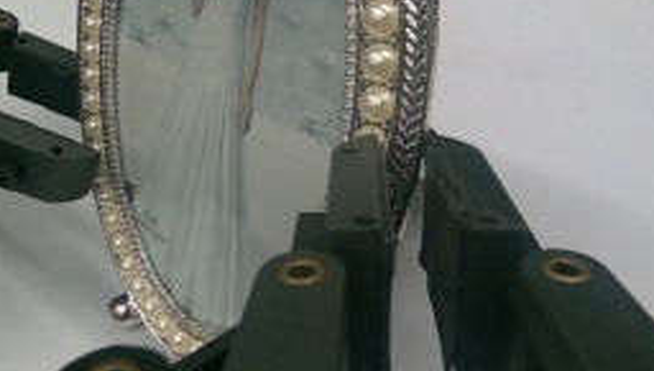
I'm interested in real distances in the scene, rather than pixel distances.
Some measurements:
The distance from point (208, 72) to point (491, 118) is fifteen centimetres.
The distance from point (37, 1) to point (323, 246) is thirty-eight centimetres.
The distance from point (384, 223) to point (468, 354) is two centimetres.
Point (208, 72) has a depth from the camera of sixteen centimetres.
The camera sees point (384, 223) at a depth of eight centimetres.
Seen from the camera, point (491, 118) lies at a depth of twenty-five centimetres.
